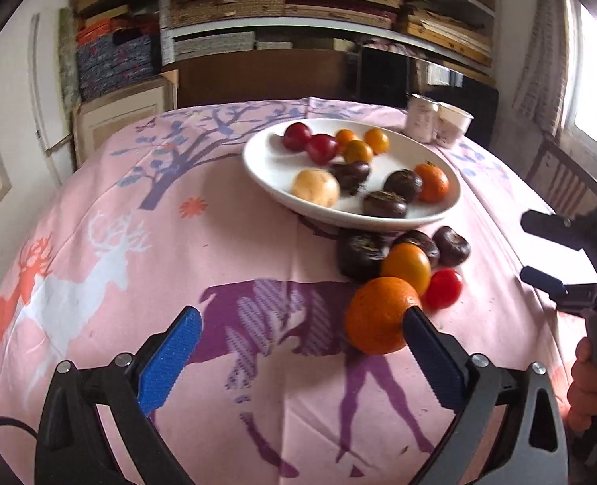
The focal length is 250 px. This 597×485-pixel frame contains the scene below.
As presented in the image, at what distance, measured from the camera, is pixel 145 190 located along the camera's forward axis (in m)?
0.25

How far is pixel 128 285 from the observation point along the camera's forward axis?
16.3cm

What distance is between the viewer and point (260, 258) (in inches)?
7.47

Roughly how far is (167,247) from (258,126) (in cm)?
30.8

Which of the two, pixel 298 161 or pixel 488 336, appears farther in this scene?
pixel 298 161

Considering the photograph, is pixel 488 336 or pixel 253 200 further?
pixel 253 200

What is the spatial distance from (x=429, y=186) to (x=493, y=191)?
18.1 cm

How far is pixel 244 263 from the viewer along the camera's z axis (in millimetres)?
185

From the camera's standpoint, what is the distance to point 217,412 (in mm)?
108

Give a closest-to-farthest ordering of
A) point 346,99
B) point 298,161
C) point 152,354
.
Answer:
point 152,354 < point 298,161 < point 346,99

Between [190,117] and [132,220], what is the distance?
0.34 meters

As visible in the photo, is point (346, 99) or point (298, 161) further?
point (346, 99)

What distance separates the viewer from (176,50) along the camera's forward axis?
2.598ft

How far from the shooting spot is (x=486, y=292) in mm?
168

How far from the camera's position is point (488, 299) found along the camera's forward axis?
0.534 feet

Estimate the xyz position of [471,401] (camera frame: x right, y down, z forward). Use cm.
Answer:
(4.8, 4.4, 4.4)

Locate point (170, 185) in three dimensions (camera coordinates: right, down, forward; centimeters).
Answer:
(-15.4, -6.8, 26.1)

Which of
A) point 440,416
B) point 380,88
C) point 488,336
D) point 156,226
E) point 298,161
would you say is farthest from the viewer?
point 380,88

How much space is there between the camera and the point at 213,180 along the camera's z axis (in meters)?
0.27

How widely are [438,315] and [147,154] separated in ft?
1.46

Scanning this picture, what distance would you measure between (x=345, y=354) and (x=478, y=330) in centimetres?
11.0

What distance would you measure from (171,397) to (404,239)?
201 mm

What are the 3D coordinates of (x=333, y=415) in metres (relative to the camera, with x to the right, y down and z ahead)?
(0.019, 0.096, 0.110)
